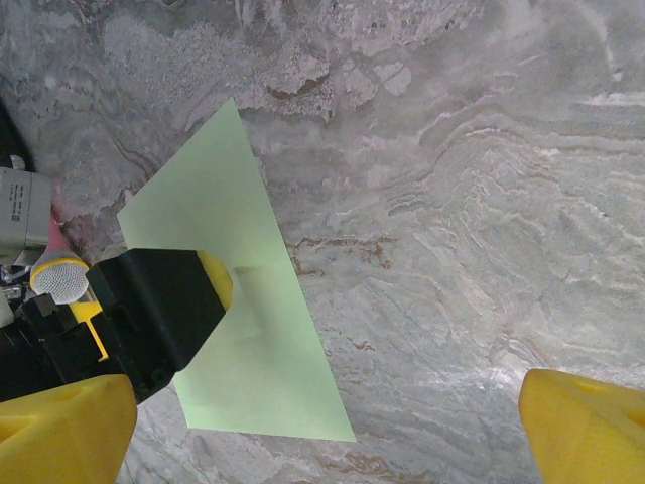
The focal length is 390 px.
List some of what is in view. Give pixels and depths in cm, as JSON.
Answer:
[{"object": "small pale sticker", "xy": [19, 210], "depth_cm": 19.3}]

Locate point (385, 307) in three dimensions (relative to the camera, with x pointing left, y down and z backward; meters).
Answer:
(-0.027, 0.029, -0.175)

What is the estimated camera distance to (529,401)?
9.1 centimetres

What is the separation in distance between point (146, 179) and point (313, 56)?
0.183 metres

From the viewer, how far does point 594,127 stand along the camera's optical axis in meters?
0.113

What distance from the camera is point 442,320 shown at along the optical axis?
15.8 centimetres

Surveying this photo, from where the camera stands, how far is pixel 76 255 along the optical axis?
1.351 ft

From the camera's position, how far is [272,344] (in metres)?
0.235

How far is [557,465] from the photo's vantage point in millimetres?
81

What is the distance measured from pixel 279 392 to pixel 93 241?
278 mm

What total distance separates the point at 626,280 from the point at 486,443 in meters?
0.084

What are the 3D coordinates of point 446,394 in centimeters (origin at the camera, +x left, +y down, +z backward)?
(-5.1, 6.4, -16.3)

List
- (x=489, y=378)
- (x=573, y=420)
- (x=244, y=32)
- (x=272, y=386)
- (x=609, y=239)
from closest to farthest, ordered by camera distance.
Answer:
(x=573, y=420) < (x=609, y=239) < (x=489, y=378) < (x=244, y=32) < (x=272, y=386)

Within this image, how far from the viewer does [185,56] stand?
235 millimetres

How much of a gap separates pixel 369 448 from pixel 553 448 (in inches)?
5.32

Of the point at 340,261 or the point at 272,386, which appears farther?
the point at 272,386

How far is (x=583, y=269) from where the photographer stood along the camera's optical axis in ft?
0.401

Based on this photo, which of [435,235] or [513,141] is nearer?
[513,141]
